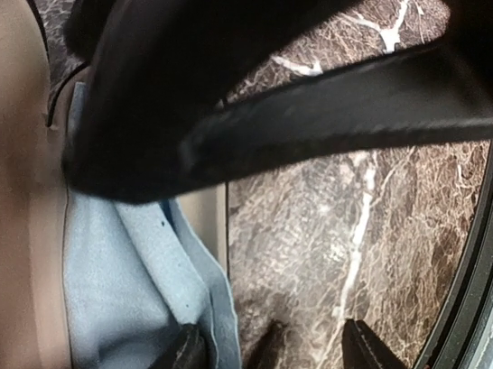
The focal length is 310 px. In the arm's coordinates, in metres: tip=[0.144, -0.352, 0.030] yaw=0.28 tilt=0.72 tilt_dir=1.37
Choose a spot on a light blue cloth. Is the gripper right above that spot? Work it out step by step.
Light blue cloth: pixel (141, 275)
Spot straight below the gripper: (255, 321)
Error right in the picture ≈ -0.042 m
Error up in the picture ≈ 0.020 m
Picture right, in the arm's axes = (cos(yaw), sin(yaw)) = (cos(0.28), sin(0.28)) = (0.961, 0.276)
Picture up, in the arm's axes = (-sin(yaw), cos(yaw)) = (-0.276, 0.961)
Move = error right × picture right + error up × picture up = -0.042 × (0.961, 0.276) + 0.020 × (-0.276, 0.961) = (-0.046, 0.008) m
Target = tip + move = (0.144, -0.352) + (-0.046, 0.008) = (0.098, -0.344) m
Length of the move = √((-0.046)² + 0.008²) = 0.047 m
Lined up (within 0.02 m)? 0.047 ≥ 0.02, so no
